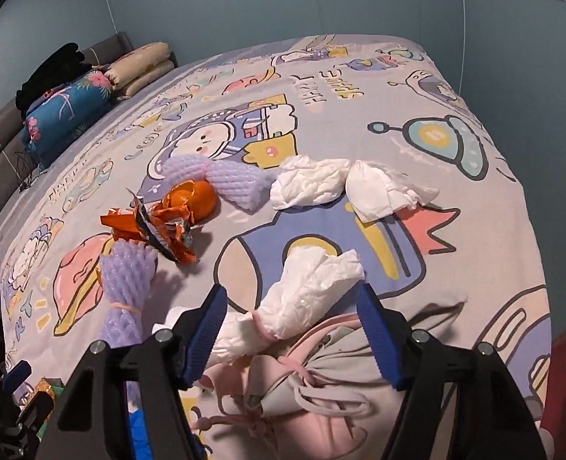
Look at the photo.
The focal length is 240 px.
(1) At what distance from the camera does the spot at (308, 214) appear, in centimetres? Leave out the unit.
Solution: 21.6
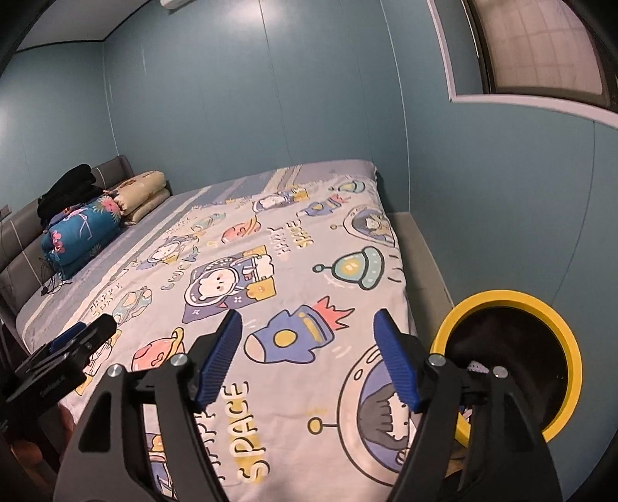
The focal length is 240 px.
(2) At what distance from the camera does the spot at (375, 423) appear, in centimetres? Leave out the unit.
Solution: 24.2
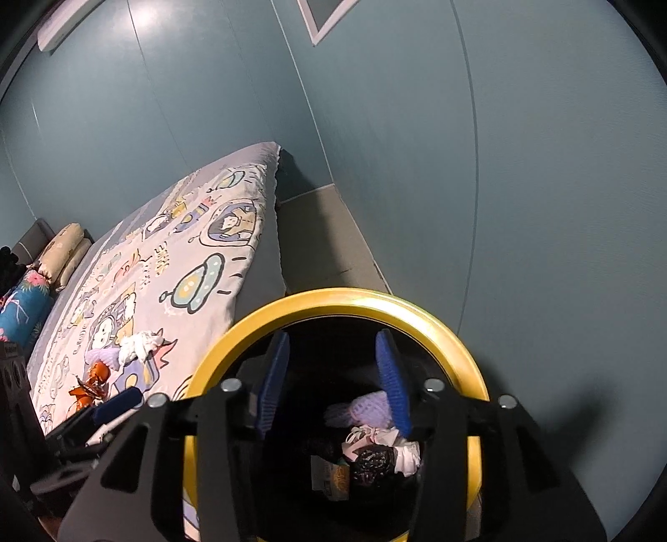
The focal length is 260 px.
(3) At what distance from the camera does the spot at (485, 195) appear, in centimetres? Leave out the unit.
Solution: 20.3
